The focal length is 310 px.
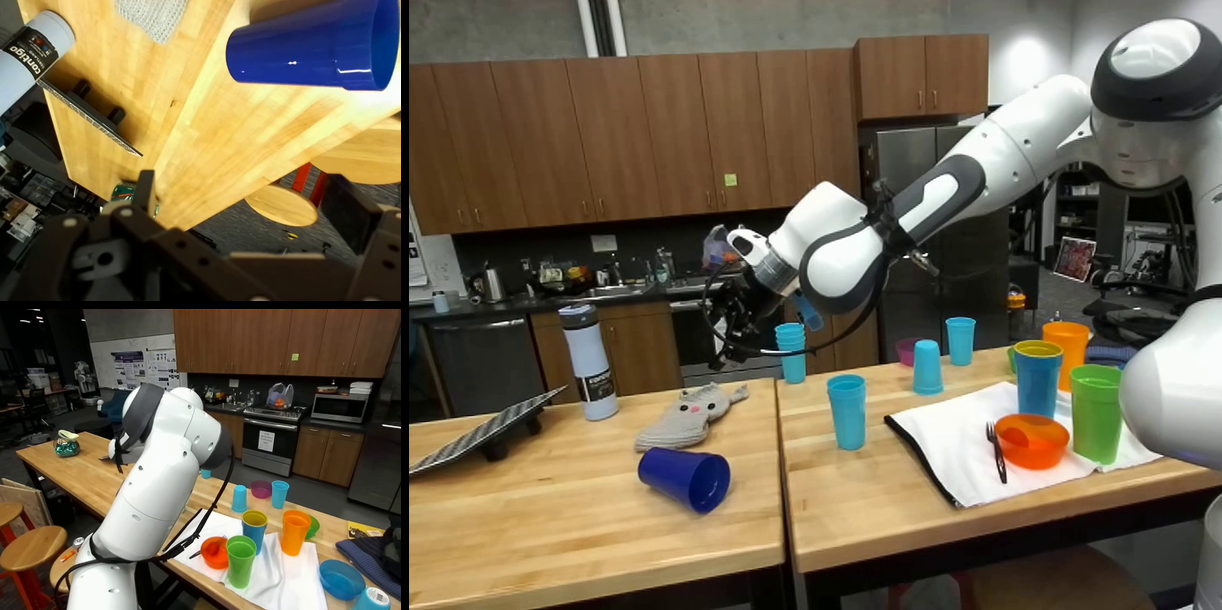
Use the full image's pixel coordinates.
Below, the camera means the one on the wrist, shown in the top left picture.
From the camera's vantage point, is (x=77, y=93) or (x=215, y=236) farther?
(x=215, y=236)

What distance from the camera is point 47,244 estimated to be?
0.091 m

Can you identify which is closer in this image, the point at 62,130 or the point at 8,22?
the point at 62,130

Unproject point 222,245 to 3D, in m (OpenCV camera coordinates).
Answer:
(0.331, 1.444, 4.708)

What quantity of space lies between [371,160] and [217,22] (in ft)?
2.325

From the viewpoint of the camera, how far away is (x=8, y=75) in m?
0.466

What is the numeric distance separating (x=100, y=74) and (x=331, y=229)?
262.1 cm

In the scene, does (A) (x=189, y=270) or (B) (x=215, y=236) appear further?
(B) (x=215, y=236)

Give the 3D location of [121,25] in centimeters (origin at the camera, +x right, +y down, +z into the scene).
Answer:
(-12.5, -19.8, 47.8)

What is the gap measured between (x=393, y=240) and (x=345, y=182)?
0.168 ft

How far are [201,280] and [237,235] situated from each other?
164.30 inches

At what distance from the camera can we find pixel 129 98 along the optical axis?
0.648 m

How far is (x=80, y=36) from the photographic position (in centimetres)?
55.3

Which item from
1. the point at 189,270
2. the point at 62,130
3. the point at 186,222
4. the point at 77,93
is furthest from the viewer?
the point at 186,222

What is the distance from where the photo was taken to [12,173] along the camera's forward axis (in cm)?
681.4

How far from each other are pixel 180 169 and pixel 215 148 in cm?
19.7

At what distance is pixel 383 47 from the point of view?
277mm

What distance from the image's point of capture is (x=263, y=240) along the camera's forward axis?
3.733 metres

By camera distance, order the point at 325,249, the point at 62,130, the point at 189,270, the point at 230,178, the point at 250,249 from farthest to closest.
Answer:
the point at 250,249, the point at 325,249, the point at 62,130, the point at 230,178, the point at 189,270

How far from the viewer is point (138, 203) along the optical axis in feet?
0.401

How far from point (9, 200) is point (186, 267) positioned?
7.726m

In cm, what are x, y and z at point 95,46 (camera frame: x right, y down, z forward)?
(-19.3, -19.2, 55.5)

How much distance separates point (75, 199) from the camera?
18.275 feet
